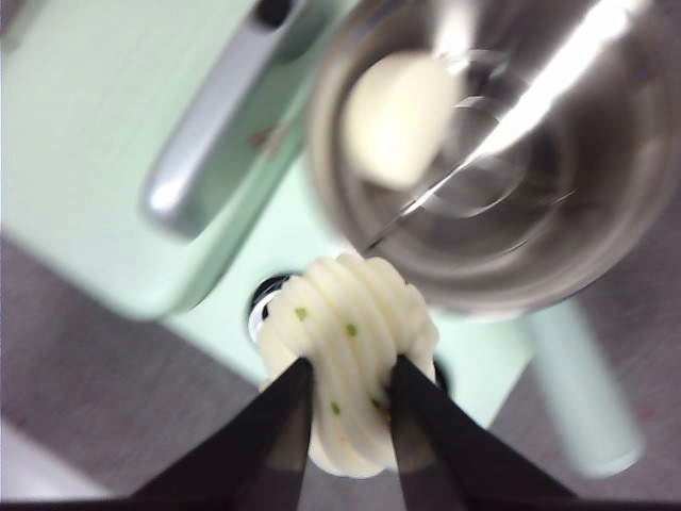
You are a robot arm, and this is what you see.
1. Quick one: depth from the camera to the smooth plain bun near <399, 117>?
8.8in
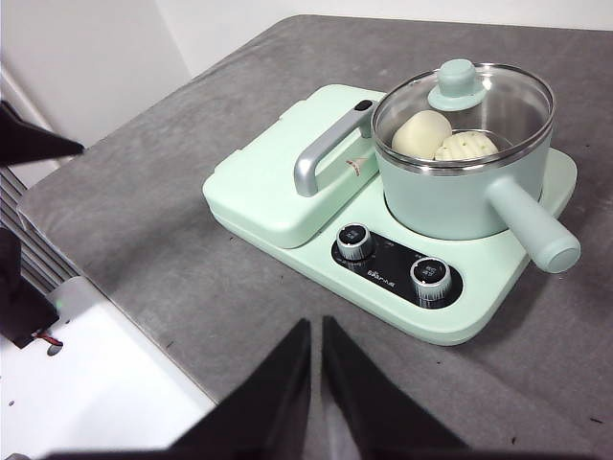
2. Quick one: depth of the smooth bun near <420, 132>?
16.7in
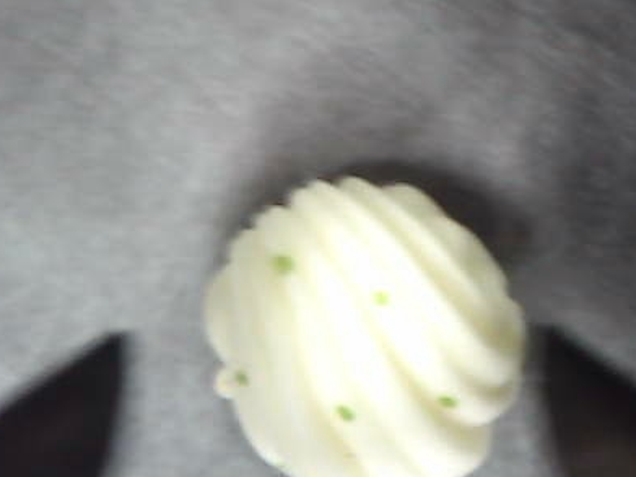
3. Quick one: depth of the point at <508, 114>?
5.3in
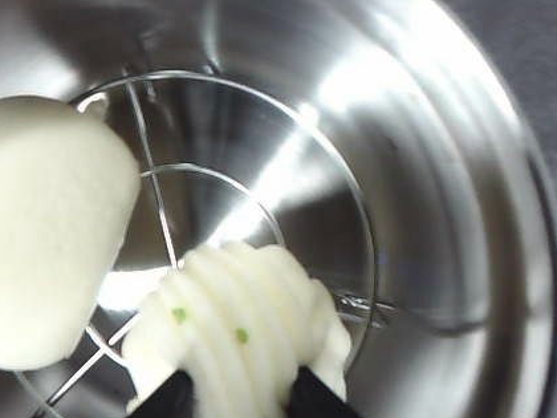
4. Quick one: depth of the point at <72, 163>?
5.1in
